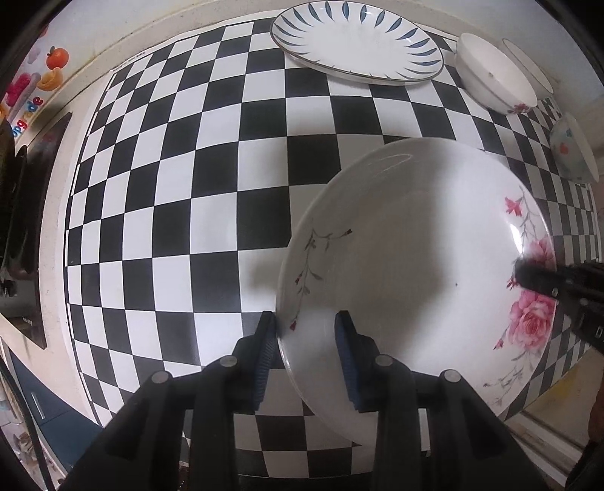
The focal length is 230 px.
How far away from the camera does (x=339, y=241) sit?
0.466 ft

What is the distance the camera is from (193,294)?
0.193m

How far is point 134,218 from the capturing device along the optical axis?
200 mm

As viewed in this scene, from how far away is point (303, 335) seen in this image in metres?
0.131

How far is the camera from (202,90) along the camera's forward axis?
212 millimetres

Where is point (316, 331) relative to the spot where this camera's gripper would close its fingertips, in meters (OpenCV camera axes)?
(0.008, 0.016, 0.007)

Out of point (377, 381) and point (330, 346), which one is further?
point (330, 346)

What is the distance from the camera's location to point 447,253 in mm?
164

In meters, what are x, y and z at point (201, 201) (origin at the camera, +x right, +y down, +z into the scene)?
(-0.097, -0.047, 0.200)

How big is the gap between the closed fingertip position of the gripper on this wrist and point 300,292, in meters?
0.011

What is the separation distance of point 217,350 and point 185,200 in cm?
14.5

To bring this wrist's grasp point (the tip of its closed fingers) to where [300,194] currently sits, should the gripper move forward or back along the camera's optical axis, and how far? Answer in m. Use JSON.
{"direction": "forward", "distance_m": 0.067}

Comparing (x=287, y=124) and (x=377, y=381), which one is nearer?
(x=377, y=381)

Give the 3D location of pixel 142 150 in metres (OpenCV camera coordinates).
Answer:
(-0.193, -0.119, 0.207)

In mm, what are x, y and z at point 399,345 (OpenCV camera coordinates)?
(75, 75, 161)

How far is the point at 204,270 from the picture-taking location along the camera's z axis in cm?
19.4

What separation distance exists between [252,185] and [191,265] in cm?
9.2

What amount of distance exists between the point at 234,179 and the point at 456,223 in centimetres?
19.9

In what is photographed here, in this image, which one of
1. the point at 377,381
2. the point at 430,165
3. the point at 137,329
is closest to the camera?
the point at 377,381

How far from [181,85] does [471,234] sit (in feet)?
1.213

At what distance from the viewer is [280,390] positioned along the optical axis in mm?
178

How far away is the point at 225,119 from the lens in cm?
20.7

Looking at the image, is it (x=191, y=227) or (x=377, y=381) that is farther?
(x=191, y=227)

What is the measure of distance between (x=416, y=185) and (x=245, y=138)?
16.3cm

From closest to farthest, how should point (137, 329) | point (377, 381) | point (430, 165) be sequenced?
point (377, 381)
point (430, 165)
point (137, 329)

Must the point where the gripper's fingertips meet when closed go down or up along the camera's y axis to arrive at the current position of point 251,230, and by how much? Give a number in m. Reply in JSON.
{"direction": "up", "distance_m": 0.052}
